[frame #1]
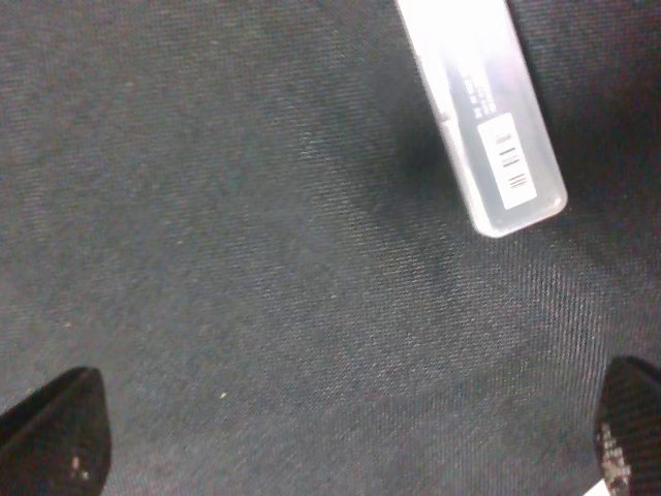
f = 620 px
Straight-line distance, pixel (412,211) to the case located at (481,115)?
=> 4.5 cm
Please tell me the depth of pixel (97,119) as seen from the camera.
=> 23.4 cm
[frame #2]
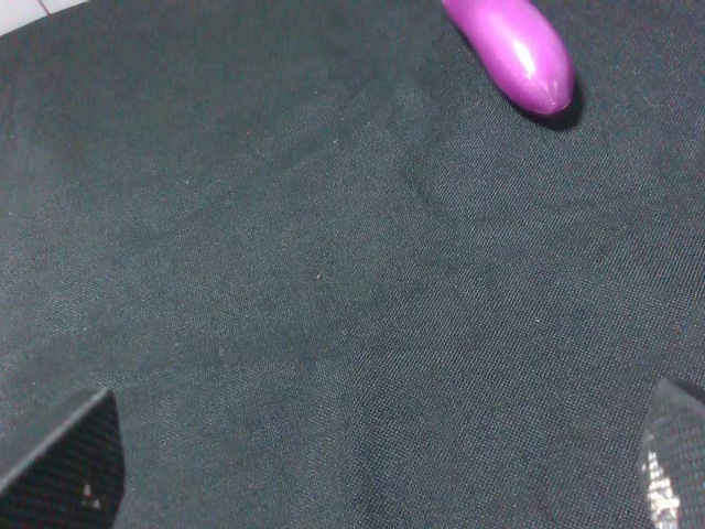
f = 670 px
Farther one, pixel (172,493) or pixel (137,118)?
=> pixel (137,118)
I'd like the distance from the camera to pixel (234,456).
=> 35.4 cm
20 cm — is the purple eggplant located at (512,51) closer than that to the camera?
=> nope
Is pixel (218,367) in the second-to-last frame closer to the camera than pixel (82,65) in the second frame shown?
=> yep
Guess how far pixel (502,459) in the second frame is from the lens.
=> 33.8 cm
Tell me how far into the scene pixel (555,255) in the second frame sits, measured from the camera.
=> 39.5 cm
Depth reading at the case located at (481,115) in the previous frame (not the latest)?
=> 23.4 cm
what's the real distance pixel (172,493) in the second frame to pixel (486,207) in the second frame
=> 24.4 cm
